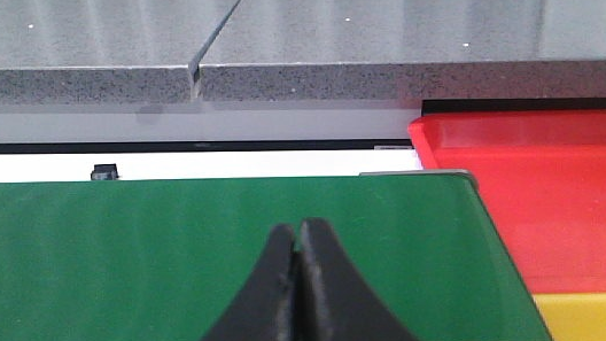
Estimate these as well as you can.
What direction, left or right, puts the gripper in line with the belt at (204, 257)? Answer in a sentence.
Relative to the gripper, the belt at (204, 257) is on the left.
Could you tell me how far to the left or right the red tray at (573, 195) is from the fingers? No need to be exact. Answer in a sentence.
Compared with the fingertips, the red tray at (573, 195) sits off to the side by 225 millimetres to the right.
Please estimate how far the red tray at (573, 195) lies ahead of the gripper tips along its pointing axis. No need to be exact. Answer in a sentence.
Depth-wise, along the approach, the red tray at (573, 195) lies in front of the fingers by 306 millimetres.
Along the viewing direction, how far away is the belt at (204, 257)? No need to be exact. Answer in a sentence.
In this image, the depth of the belt at (204, 257) is roughly 303 millimetres.
